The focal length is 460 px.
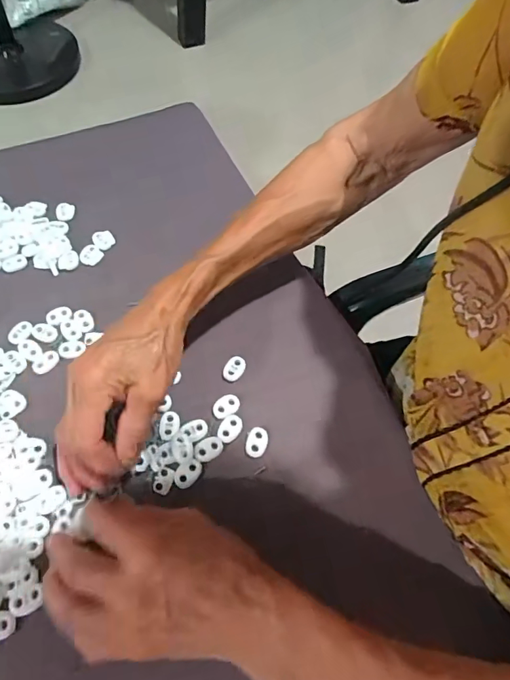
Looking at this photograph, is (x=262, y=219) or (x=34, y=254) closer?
(x=262, y=219)

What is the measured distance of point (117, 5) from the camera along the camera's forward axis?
4.757ft

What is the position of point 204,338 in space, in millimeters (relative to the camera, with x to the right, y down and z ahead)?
(-46, -4, 393)

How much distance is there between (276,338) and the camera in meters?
0.403

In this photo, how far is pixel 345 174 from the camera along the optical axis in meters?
0.353

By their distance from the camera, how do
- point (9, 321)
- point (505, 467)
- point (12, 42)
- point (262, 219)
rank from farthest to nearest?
point (12, 42) → point (9, 321) → point (262, 219) → point (505, 467)

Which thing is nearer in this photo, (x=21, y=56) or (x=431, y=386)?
(x=431, y=386)

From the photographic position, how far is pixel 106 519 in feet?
0.913

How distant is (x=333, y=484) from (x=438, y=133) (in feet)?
0.841

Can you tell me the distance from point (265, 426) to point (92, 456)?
13.6 centimetres

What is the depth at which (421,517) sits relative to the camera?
1.177 feet

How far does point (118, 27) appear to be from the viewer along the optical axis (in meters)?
1.411

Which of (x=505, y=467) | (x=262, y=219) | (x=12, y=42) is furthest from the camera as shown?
(x=12, y=42)

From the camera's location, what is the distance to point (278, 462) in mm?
360

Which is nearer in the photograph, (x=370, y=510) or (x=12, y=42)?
(x=370, y=510)

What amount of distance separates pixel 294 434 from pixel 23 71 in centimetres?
141.0

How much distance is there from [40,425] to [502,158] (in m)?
0.350

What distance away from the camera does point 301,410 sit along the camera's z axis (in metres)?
0.380

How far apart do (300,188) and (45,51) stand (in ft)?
4.520

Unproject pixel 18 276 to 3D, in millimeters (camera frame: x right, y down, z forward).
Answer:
(-222, -61, 402)

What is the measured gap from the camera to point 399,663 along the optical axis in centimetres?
25.7

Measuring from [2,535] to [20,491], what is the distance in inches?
1.11

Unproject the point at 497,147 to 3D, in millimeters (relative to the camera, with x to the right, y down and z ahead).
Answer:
(129, -106, 255)
